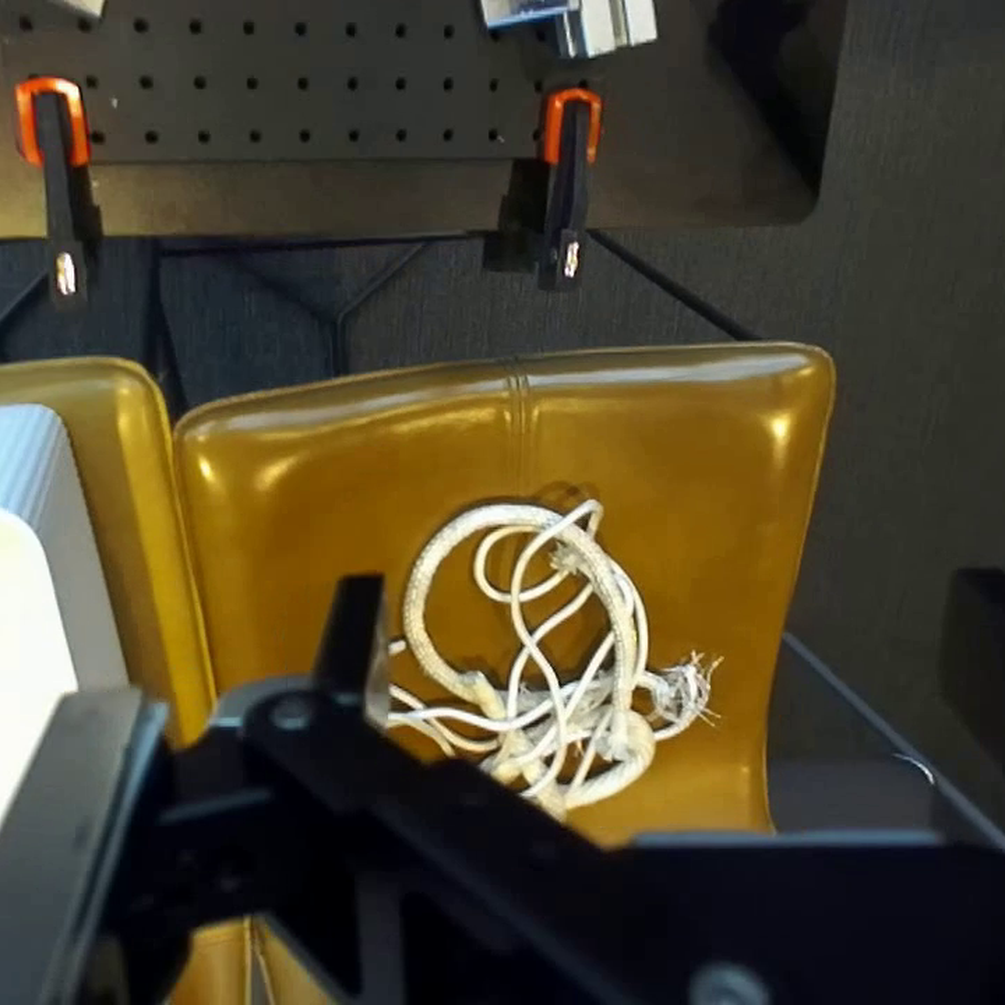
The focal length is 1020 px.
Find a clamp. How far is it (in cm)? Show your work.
Position in the image: (50, 106)
Edges: (47, 77), (71, 307)
Size in the image = √((71 − 47)² + (307 − 77)²) = 231 px
Physical size ≈ 10.4 cm
Depth = focal length × physical size / size in the image = 1020 × 10.4 / 231 = 45.9 cm
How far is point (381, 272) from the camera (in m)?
1.278
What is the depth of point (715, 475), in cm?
73.4
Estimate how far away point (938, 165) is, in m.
1.398
